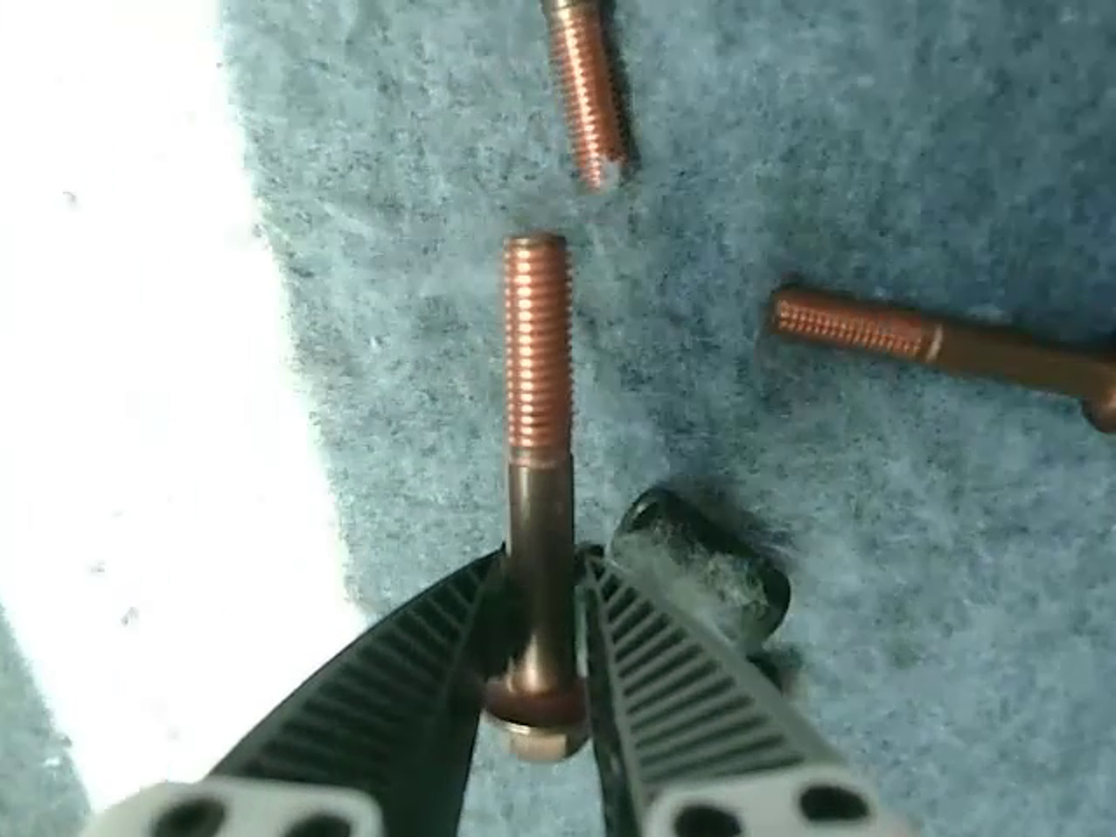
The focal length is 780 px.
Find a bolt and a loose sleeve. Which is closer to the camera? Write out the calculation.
Bolt: pixel (537, 438), depth ~ 11.6 cm
Loose sleeve: pixel (701, 565), depth ~ 15.9 cm
Depths: 11.6 < 15.9
Closer: bolt
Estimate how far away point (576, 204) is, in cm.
14.4
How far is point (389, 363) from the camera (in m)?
0.158
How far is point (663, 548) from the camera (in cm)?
15.7
